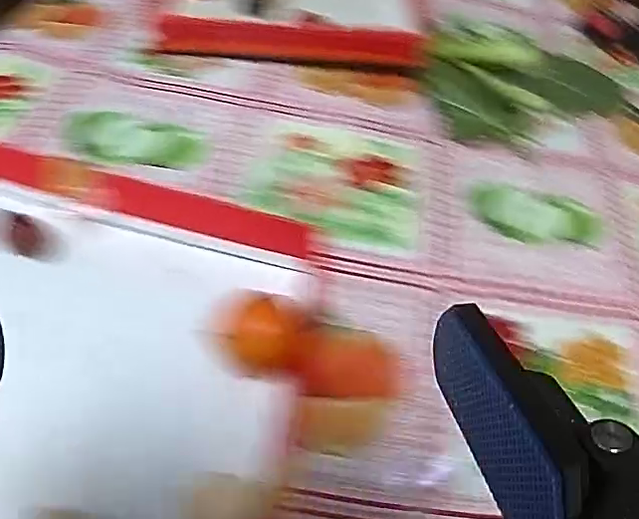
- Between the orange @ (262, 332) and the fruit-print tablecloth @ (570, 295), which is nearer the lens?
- The orange
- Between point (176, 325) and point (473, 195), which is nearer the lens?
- Point (176, 325)
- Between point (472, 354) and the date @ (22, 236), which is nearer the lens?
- Point (472, 354)
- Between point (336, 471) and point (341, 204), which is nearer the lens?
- Point (336, 471)
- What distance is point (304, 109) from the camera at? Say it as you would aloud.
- Fifteen inches
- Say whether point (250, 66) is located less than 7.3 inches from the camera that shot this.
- No
